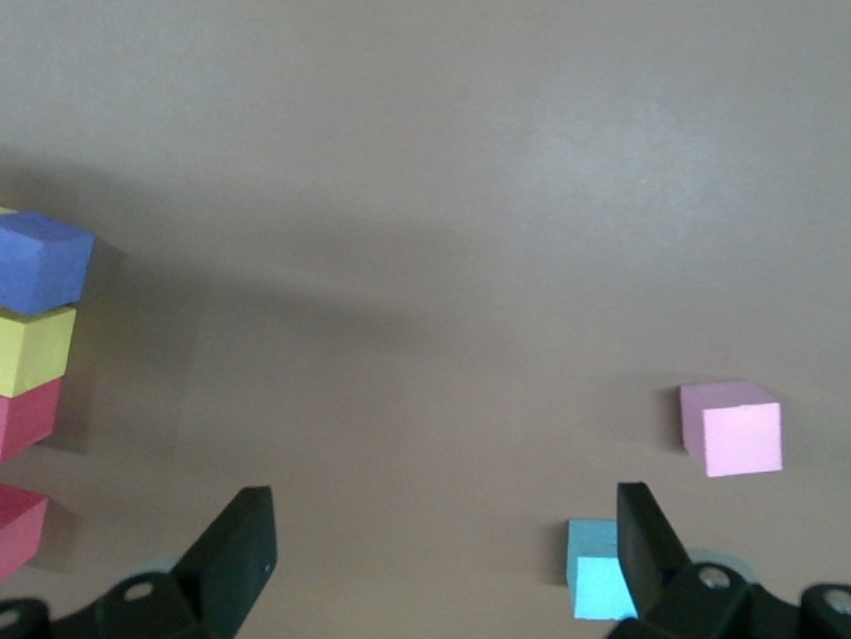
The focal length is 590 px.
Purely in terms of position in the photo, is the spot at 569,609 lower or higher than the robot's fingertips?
The spot at 569,609 is lower in the photo.
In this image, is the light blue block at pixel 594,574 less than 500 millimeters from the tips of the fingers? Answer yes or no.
Yes
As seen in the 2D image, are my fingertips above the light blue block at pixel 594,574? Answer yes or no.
Yes.
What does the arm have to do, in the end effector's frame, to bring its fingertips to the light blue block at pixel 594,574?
Go 10.4 centimeters to the right, 22.3 centimeters down and 29.6 centimeters forward.
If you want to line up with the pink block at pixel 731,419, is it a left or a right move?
Right for the pink block at pixel 731,419.
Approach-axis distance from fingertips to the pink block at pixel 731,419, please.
28.7 centimeters ahead.
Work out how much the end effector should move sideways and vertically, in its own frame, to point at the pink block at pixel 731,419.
In gripper coordinates, pointing the fingers straight at the pink block at pixel 731,419 calls for a shift of 20.8 centimeters to the right and 8.5 centimeters down.
